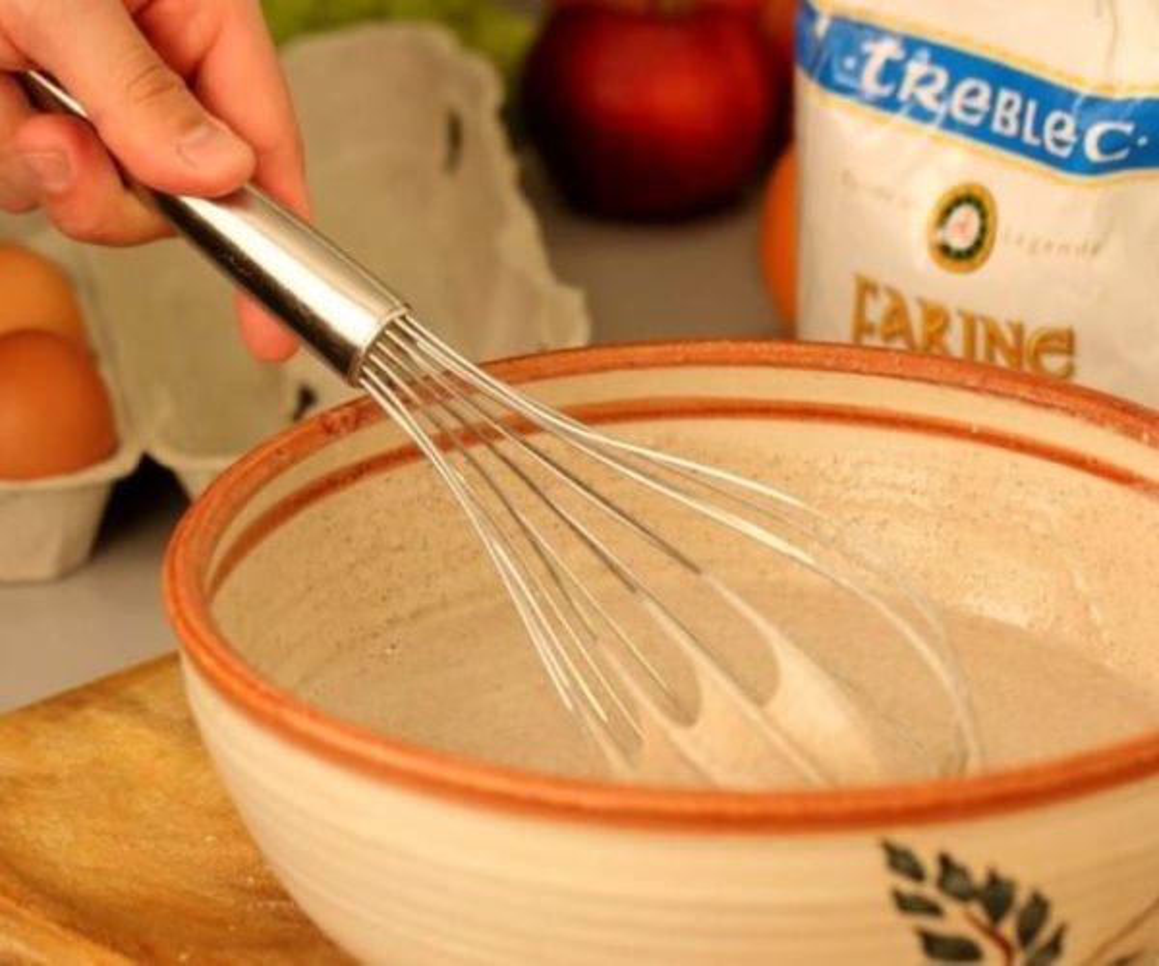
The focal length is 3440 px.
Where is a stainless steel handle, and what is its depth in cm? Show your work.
Location: (271, 259)
Edges: (20, 78), (375, 337)
Size in pixels = √((375 − 20)² + (337 − 78)²) = 439 px
Actual size ≈ 8.6 cm
Distance from the camera = focal length × actual size ÷ size in pixels = 3440 × 8.6 ÷ 439 = 67.4 cm
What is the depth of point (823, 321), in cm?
90.8
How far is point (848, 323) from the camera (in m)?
0.896
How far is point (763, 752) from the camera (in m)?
0.630
